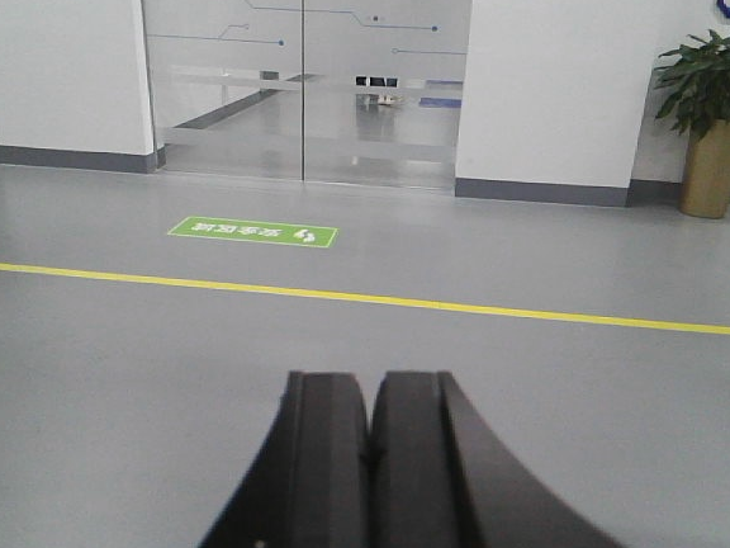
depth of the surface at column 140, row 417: 63.7 in.
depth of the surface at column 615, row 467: 59.0 in.
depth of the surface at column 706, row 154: 127.1 in.
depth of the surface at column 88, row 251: 103.6 in.
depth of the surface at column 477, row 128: 136.0 in.
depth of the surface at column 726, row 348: 80.0 in.
